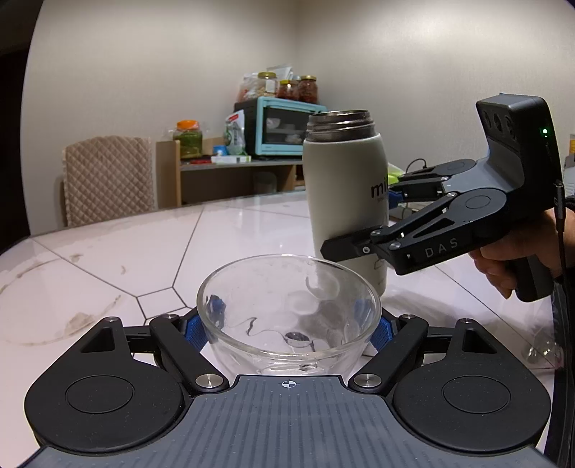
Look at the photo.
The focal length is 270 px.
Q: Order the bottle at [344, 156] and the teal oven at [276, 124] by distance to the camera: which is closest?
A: Closer: the bottle
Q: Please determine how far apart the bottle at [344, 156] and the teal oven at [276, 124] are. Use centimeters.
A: They're about 122.0 cm apart.
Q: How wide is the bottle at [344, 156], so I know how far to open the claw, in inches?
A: Best guess: 2.3 in.
